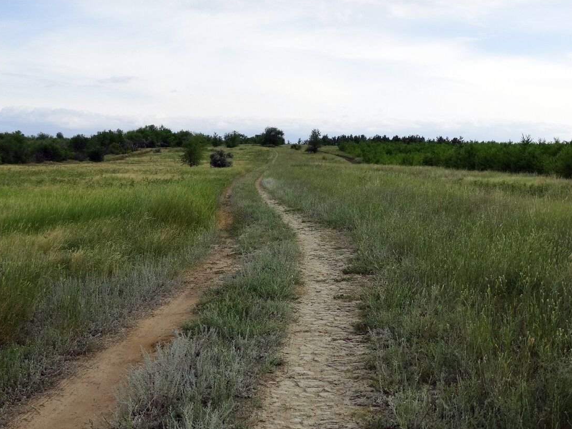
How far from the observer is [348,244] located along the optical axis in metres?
9.46

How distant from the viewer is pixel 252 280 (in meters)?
6.32

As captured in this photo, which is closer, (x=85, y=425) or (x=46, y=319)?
(x=85, y=425)

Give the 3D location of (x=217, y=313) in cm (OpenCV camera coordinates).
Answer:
(-78, 112, 510)

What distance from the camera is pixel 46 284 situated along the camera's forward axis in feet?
21.4

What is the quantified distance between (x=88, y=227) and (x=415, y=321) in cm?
808

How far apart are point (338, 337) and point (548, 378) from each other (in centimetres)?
208

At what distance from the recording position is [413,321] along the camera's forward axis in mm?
4532

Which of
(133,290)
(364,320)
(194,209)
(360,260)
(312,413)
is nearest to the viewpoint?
(312,413)

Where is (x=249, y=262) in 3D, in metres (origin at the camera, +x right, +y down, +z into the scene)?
(-0.62, 0.82, 7.72)

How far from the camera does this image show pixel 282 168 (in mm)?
41039

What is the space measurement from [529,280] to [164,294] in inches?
190

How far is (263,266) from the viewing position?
23.4ft

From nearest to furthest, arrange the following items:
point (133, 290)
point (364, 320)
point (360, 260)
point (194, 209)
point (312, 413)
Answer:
point (312, 413), point (364, 320), point (133, 290), point (360, 260), point (194, 209)

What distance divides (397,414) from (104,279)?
16.9ft

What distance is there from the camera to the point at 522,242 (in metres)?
6.47

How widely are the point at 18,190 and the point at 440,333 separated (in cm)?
2061

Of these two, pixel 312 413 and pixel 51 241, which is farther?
pixel 51 241

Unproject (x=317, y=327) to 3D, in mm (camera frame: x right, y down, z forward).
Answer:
(359, 1270, 5057)

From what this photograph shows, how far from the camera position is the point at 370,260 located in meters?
7.35

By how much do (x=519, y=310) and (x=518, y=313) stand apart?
99mm

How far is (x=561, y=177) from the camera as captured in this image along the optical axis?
3259 cm

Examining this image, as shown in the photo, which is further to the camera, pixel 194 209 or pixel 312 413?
pixel 194 209
